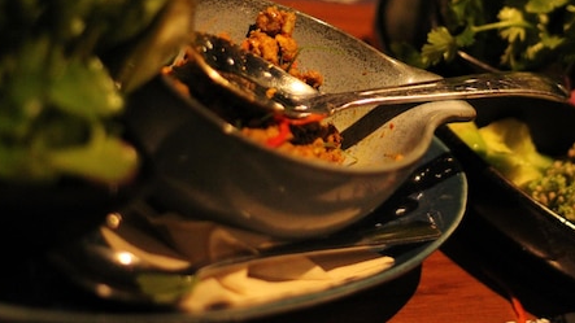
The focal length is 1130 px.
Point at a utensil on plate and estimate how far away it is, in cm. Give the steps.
Pixel: (314, 103)
Opposite edges: (192, 61), (569, 95)
Size in the image = √((569 − 192)² + (95 − 61)²) = 379 px
Actual size ≈ 20.0 cm
Distance from the camera = focal length × actual size ÷ size in the image = 1130 × 20.0 ÷ 379 = 59.6 cm
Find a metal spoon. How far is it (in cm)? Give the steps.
Pixel: (183, 280)
Opposite edges: (70, 276), (440, 234)
Size in the image = √((440 − 70)² + (276 − 234)²) = 372 px
Actual size ≈ 15.9 cm
Distance from the camera = focal length × actual size ÷ size in the image = 1130 × 15.9 ÷ 372 = 48.3 cm
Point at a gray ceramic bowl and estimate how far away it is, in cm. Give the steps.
Pixel: (268, 171)
Opposite edges: (148, 148), (473, 114)
Size in the image = √((473 − 148)² + (148 − 114)²) = 327 px
Actual size ≈ 15.1 cm
Distance from the camera = focal length × actual size ÷ size in the image = 1130 × 15.1 ÷ 327 = 52.2 cm
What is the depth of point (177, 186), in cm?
51.6
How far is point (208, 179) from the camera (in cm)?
51.1
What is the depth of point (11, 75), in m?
0.45
